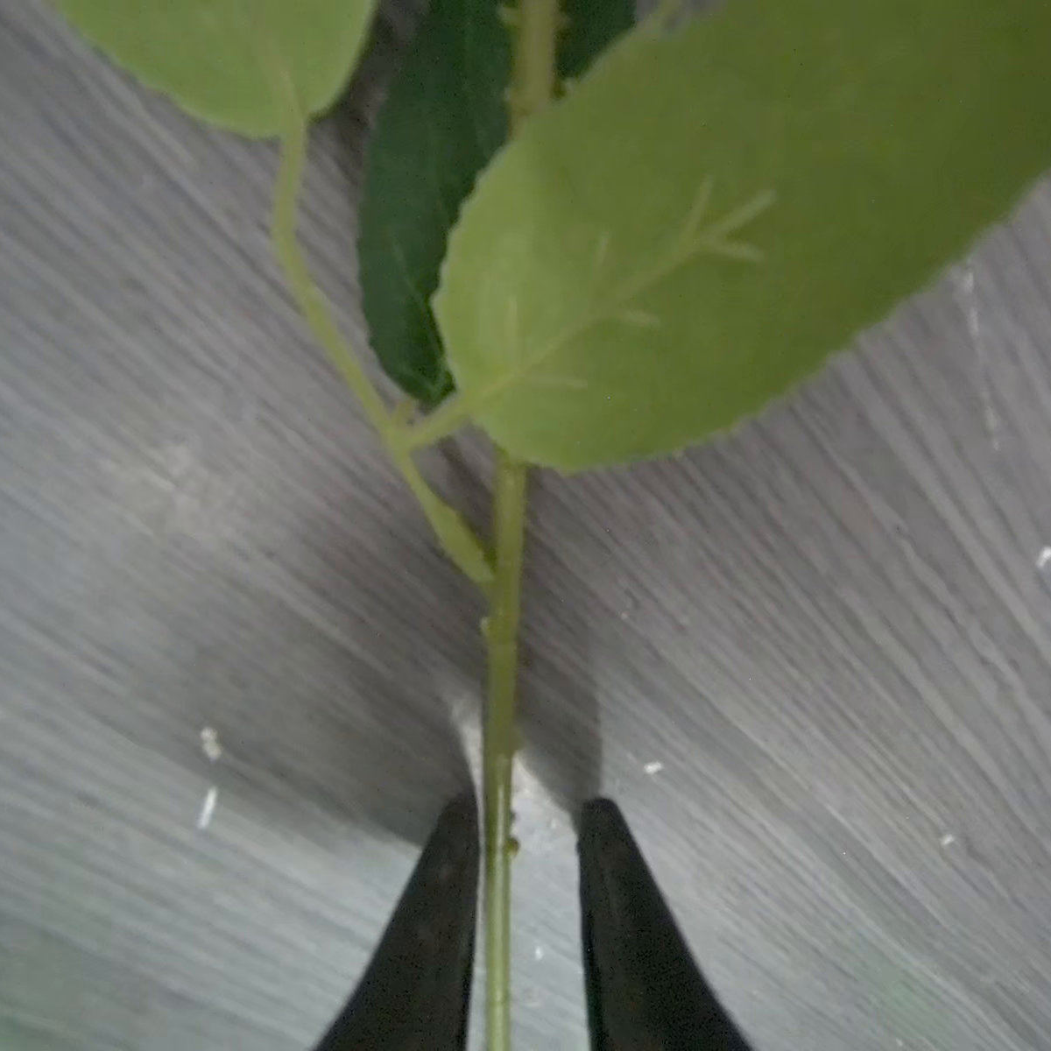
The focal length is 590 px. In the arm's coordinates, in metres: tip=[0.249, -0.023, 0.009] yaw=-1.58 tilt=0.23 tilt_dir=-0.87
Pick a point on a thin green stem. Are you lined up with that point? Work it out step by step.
Thin green stem: pixel (460, 541)
Going straight down, the gripper lands at: (516, 830)
Offset right in the picture ≈ -0.008 m
Offset up in the picture ≈ 0.049 m
Picture right, in the arm's axes = (cos(yaw), sin(yaw)) = (cos(-1.58), sin(-1.58)) = (-0.009, -1.000)
Picture up, in the arm's axes = (-sin(yaw), cos(yaw)) = (1.000, -0.009)
Move = offset right × picture right + offset up × picture up = -0.008 × (-0.009, -1.000) + 0.049 × (1.000, -0.009) = (0.049, 0.008) m
New position = tip + move = (0.249, -0.023) + (0.049, 0.008) = (0.298, -0.015) m
Length of the move = √(0.049² + 0.008²) = 0.050 m
Lined up (within 0.02 m)? 0.050 ≥ 0.02, so no
